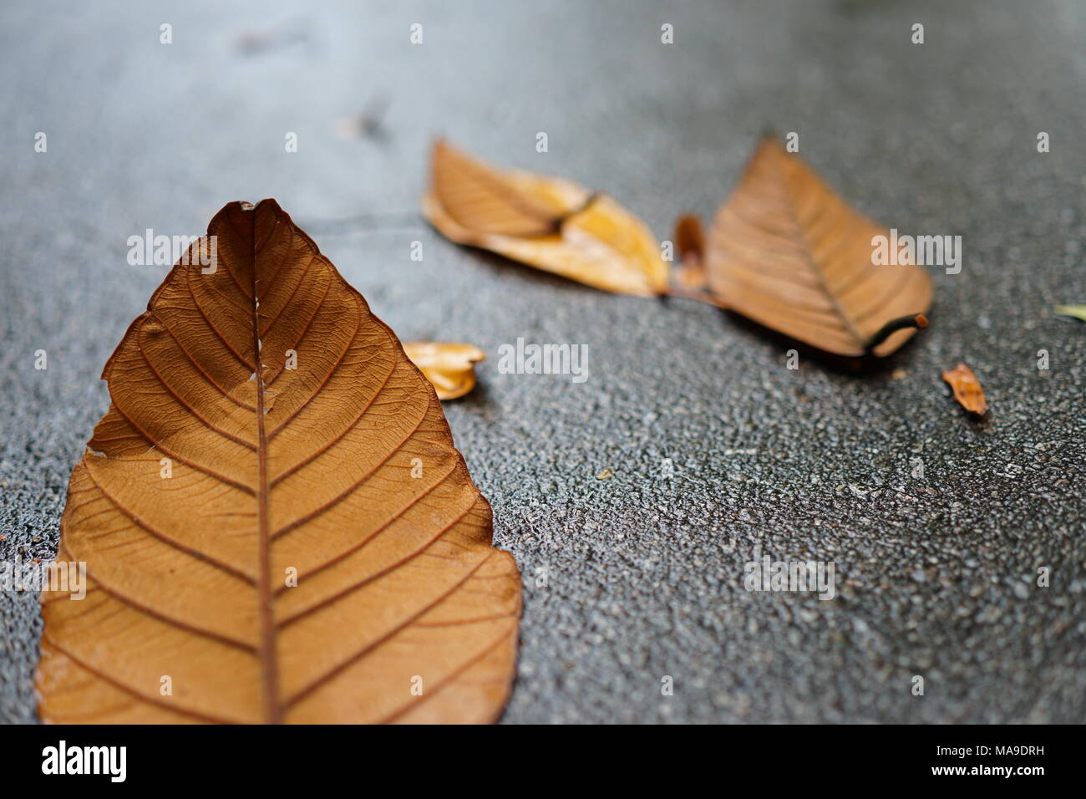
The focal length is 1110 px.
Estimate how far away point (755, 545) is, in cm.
38.3
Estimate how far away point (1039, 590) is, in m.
0.357
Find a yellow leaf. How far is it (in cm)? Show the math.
Position in the image: (542, 223)
Edges: (431, 180), (666, 271)
Span in the image = sqrt((666 - 431)^2 + (271 - 180)^2) = 252 px
Actual span ≈ 12.0 cm
Distance = focal length * actual span / span in the image = 1110 * 12.0 / 252 = 52.9 cm
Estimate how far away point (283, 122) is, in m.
0.660
